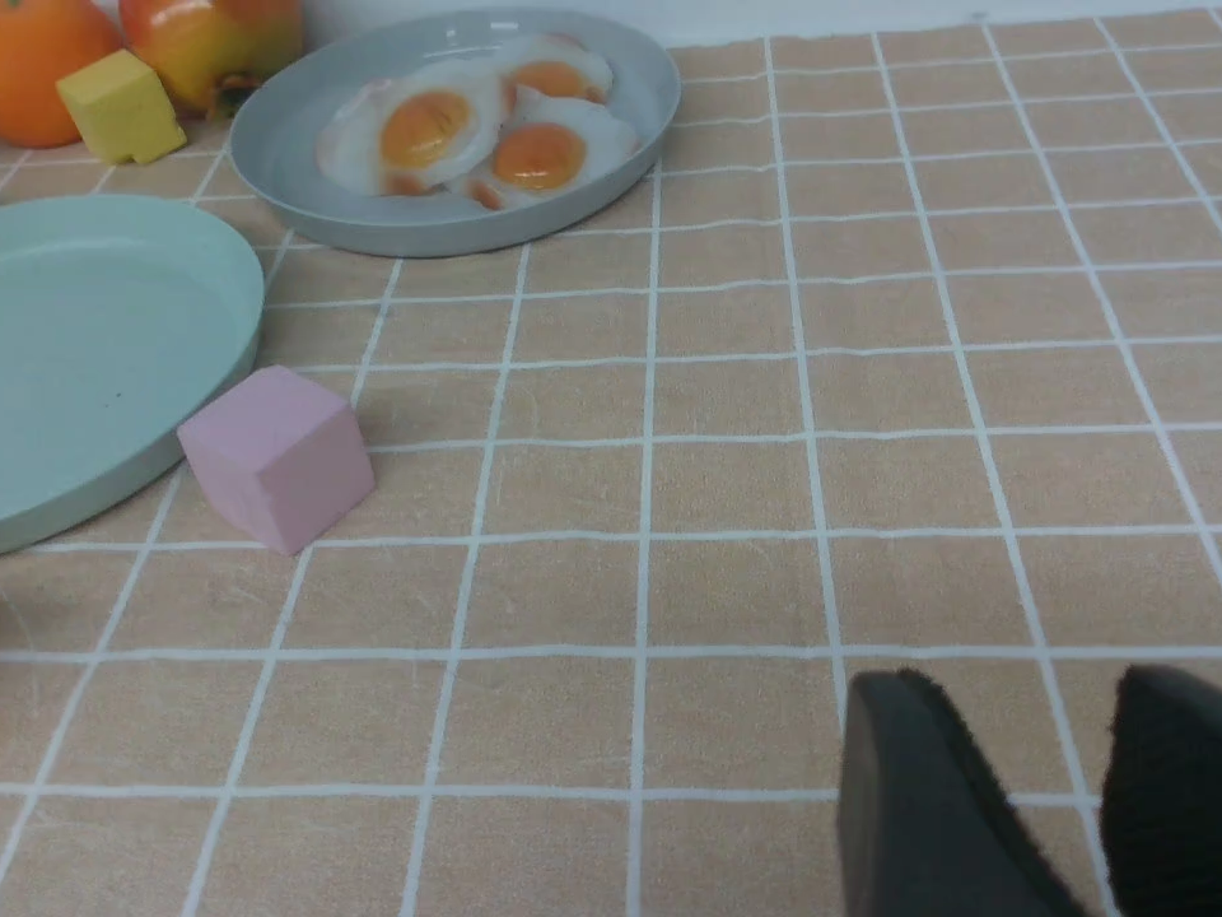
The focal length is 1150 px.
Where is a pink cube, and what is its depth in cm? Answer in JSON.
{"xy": [270, 441], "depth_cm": 31.1}
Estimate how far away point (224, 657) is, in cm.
30.5
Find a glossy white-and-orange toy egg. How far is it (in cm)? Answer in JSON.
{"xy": [411, 131], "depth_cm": 46.9}
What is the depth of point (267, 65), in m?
0.515
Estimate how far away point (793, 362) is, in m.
0.366
